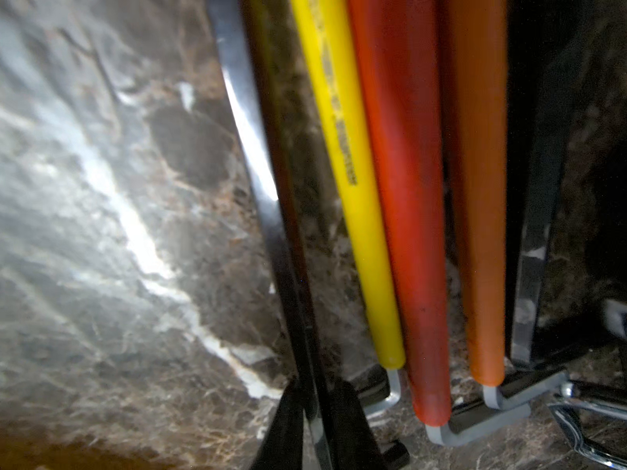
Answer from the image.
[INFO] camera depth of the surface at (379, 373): 10.0 cm
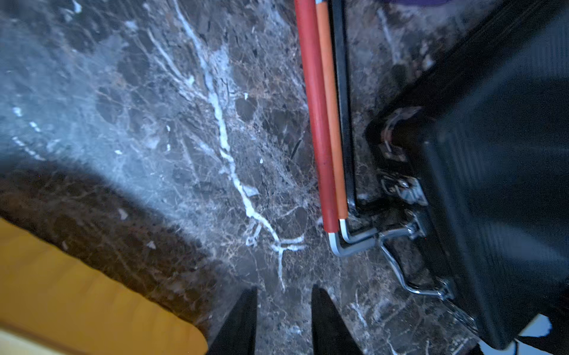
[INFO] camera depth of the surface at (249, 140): 15.6 cm
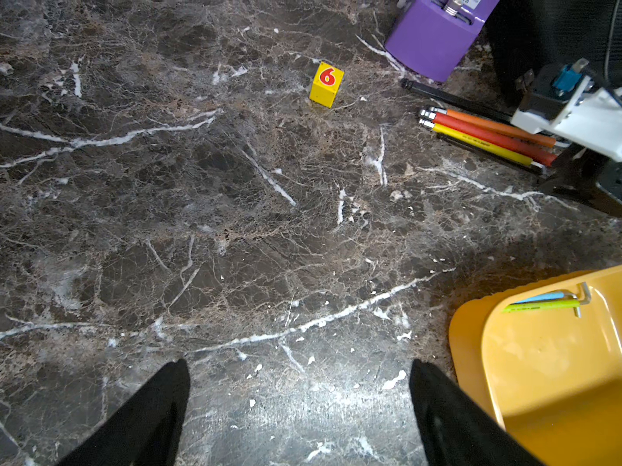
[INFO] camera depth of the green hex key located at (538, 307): 31.2 cm
